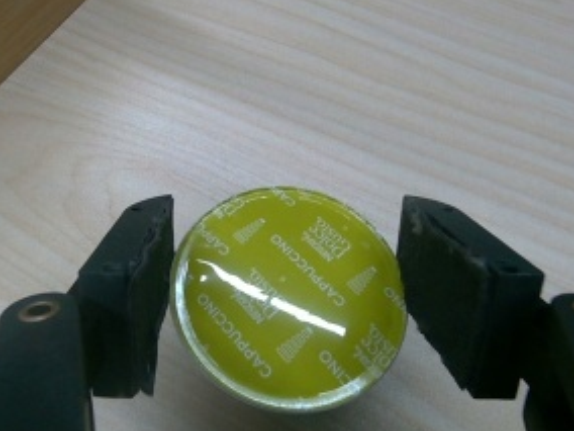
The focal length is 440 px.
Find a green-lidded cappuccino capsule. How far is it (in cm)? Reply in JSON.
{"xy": [288, 308], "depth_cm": 8.0}
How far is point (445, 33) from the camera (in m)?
0.186
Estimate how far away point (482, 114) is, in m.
0.166
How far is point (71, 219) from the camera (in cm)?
14.3
